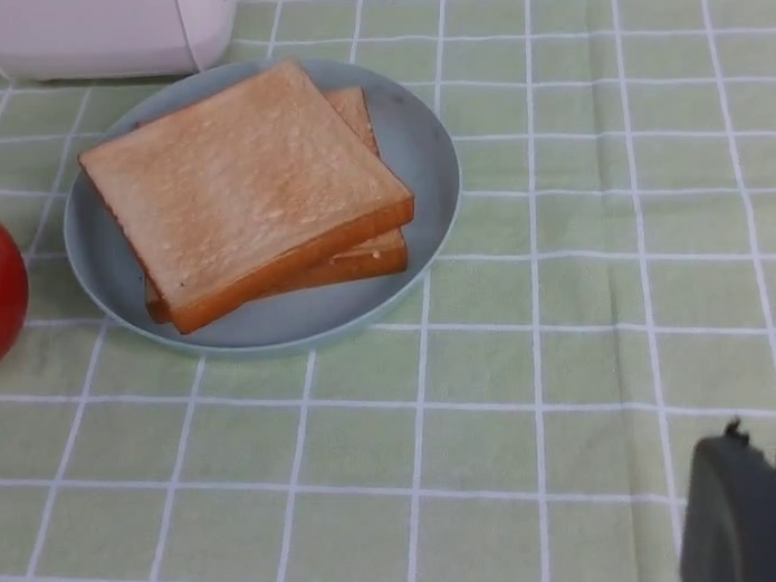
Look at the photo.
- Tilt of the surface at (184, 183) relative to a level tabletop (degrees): 0
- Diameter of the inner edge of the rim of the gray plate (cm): 18
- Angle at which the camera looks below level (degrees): 52
